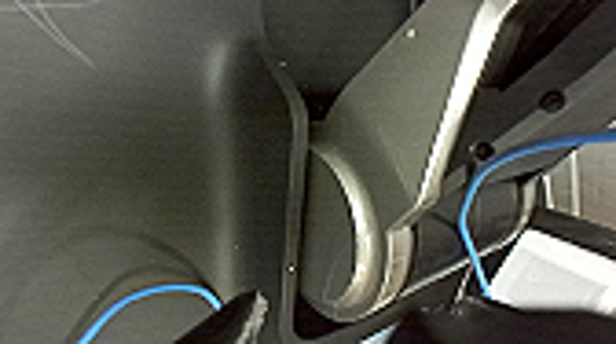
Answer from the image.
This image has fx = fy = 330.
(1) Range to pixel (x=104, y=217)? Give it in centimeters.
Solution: 17.3 cm
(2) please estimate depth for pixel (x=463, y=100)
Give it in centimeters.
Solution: 13.9 cm
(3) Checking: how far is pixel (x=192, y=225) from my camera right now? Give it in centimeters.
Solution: 20.0 cm
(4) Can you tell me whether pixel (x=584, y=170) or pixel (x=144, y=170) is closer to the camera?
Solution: Pixel (x=144, y=170)
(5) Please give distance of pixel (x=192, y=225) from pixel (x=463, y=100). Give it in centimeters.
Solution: 16.0 cm
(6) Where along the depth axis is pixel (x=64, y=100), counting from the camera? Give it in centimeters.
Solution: 15.4 cm
